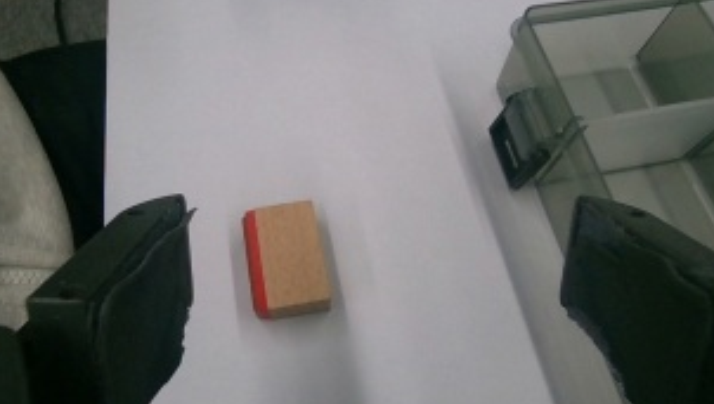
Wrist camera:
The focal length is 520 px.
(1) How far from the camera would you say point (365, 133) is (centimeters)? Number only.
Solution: 20.5
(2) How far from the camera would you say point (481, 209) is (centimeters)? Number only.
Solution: 19.4
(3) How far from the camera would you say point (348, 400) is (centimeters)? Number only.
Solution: 16.5
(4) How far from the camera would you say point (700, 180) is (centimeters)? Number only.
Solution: 20.0
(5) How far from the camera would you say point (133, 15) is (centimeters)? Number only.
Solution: 22.7
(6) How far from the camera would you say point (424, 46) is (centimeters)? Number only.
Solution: 22.6
